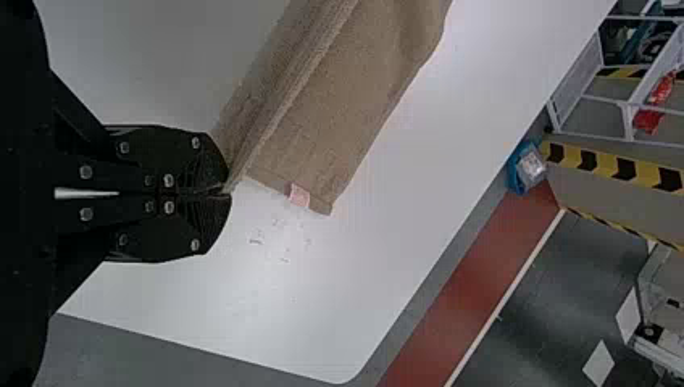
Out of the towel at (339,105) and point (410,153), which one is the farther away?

Point (410,153).

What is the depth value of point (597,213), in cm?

247.5 centimeters.

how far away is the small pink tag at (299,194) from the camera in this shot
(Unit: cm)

40.9 centimeters.

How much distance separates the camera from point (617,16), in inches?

85.2 inches.

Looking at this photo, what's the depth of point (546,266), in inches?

123.8 inches.

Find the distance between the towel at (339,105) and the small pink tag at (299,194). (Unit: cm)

11.1 centimeters.

